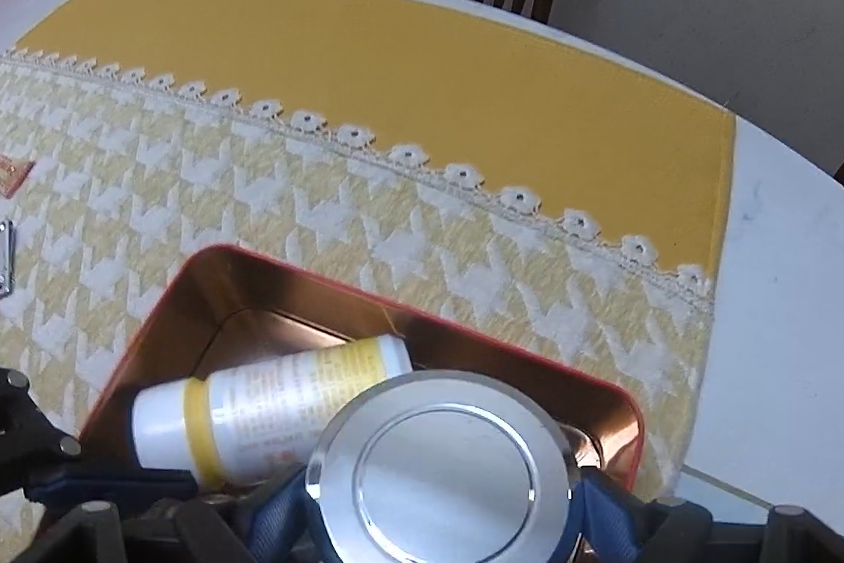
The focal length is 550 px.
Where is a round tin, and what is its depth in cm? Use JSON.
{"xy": [439, 483], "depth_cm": 12.7}
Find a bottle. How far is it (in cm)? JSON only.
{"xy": [259, 417], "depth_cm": 17.7}
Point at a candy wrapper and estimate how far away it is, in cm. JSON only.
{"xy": [14, 171], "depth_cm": 28.3}
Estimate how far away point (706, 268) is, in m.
0.275
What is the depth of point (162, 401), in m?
0.175
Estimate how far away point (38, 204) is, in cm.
27.8
